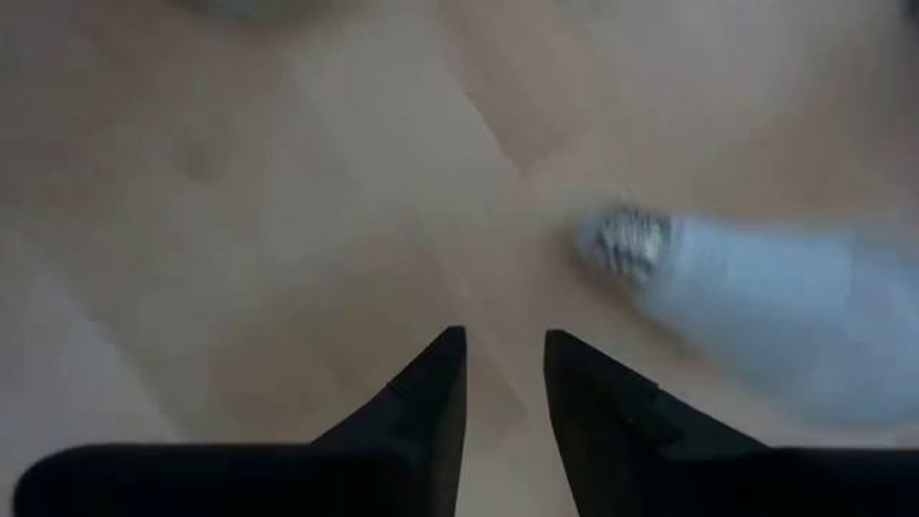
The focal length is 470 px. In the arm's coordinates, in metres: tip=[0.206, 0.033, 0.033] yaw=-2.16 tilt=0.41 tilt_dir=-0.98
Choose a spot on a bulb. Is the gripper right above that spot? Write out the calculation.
Bulb: at (760, 293)
Going straight down, the gripper lands at: (468, 317)
Error right in the image ≈ 0.085 m
Error up in the image ≈ 0.009 m
Image right, in the arm's axes = (cos(yaw), sin(yaw)) = (cos(-2.16), sin(-2.16)) = (-0.556, -0.831)
Image up, in the arm's axes = (-sin(yaw), cos(yaw)) = (0.831, -0.556)
Move = error right × image right + error up × image up = 0.085 × (-0.556, -0.831) + 0.009 × (0.831, -0.556) = (-0.040, -0.076) m
Target = tip + move = (0.206, 0.033) + (-0.040, -0.076) = (0.166, -0.043) m
Length of the move = √((-0.040)² + (-0.076)²) = 0.086 m
Lined up (within 0.02 m)? 0.086 ≥ 0.02, so no
